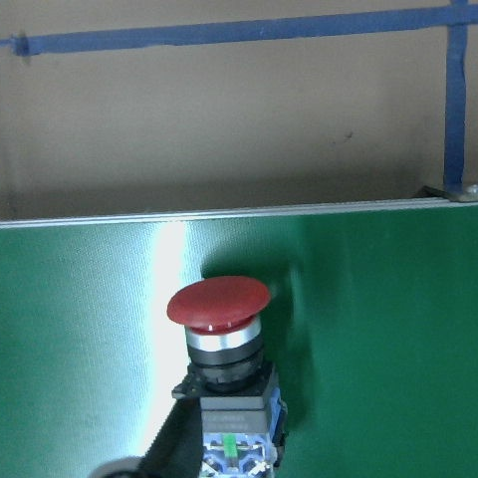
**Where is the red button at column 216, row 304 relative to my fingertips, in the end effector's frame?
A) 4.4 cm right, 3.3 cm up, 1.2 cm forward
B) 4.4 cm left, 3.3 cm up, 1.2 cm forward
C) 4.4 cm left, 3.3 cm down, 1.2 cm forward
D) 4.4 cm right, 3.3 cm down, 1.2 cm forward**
B

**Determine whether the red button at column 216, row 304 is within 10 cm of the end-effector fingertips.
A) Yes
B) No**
A

